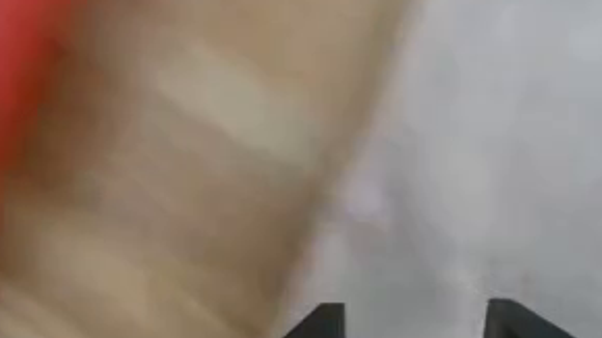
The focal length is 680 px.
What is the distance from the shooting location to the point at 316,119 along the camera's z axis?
12.9 centimetres

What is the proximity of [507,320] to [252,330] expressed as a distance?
0.06 meters

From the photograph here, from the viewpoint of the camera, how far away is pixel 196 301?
136 millimetres

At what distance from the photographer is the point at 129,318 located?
138 millimetres

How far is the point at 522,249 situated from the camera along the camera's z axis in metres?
0.12

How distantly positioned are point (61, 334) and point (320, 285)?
0.182 feet

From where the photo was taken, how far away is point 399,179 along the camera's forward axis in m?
0.12

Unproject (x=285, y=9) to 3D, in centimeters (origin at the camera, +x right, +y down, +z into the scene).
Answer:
(-0.3, -3.0, 12.9)

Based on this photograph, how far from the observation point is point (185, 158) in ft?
0.44

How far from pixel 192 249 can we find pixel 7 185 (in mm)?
41

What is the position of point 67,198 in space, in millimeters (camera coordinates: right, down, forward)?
(-47, 6, 140)

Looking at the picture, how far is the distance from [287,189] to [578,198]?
54mm

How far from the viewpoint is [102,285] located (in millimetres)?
139

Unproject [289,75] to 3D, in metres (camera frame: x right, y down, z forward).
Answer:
(-0.002, -0.017, 0.130)

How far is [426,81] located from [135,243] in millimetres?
65

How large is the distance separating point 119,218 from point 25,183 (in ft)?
0.07

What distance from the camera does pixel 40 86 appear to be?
5.53 inches

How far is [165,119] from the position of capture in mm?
135
